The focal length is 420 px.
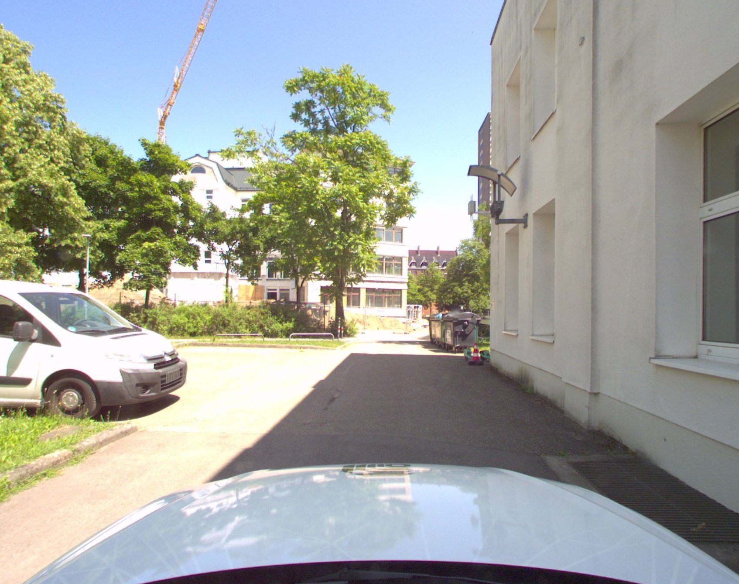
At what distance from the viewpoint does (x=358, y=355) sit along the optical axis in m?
13.7

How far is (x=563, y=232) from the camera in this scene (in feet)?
19.9

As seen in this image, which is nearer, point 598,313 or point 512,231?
point 598,313

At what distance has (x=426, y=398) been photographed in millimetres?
7055

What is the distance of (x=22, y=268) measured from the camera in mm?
14688

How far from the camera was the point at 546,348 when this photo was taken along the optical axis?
7.00m

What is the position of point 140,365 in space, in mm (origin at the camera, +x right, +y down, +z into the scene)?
(-3165, 1006, 5834)

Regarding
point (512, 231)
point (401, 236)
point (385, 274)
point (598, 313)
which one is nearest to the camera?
point (598, 313)

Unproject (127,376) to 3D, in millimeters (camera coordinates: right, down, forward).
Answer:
(-3208, 1105, 5595)

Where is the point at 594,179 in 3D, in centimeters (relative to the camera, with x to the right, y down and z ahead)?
(282, -138, 531)

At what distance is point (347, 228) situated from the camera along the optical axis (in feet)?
69.6

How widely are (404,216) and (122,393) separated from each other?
2150 cm

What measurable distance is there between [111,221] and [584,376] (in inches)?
933

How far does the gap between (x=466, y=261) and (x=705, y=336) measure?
198 ft

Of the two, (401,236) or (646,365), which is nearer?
(646,365)

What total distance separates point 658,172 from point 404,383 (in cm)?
567

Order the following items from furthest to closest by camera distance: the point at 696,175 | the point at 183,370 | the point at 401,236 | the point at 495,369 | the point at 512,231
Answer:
the point at 401,236 > the point at 495,369 > the point at 512,231 > the point at 183,370 > the point at 696,175

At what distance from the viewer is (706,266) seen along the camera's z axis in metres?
4.12

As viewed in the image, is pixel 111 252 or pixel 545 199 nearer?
pixel 545 199

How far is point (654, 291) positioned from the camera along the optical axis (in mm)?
4130

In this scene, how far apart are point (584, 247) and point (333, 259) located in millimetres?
16752

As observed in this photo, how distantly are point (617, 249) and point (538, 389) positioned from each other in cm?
332

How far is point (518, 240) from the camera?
8.67m
